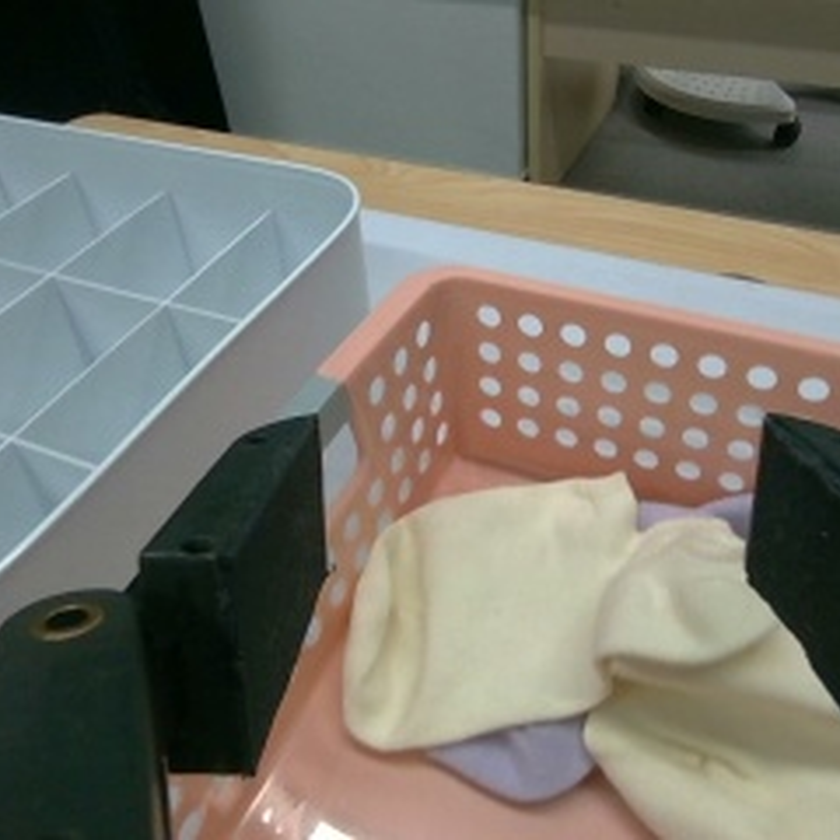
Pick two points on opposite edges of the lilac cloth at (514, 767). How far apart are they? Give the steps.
Real size ≈ 3.4 cm
Endpoints: (467, 779), (586, 749)
Size in the image = √((586 − 467)² + (779 − 749)²) = 123 px
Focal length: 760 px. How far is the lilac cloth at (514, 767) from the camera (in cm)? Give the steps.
Depth = focal length × real size ÷ size in the image = 760 × 3.4 ÷ 123 = 21.0 cm
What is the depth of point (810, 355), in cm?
21.9
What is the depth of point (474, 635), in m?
0.23
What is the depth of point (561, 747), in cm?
20.8
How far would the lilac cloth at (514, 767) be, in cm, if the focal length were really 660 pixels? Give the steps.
Depth = focal length × real size ÷ size in the image = 660 × 3.4 ÷ 123 = 18.2 cm
